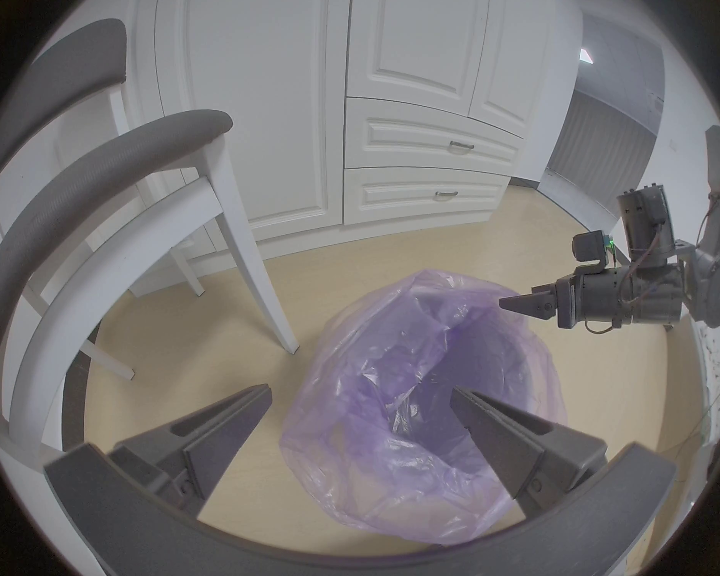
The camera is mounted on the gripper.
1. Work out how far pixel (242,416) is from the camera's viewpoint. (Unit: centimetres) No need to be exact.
6 cm
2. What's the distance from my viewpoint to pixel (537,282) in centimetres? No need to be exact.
64 cm
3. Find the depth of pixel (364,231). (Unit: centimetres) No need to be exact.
69 cm
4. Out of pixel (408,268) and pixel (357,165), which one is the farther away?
pixel (408,268)
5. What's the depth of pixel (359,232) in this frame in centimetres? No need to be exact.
69 cm
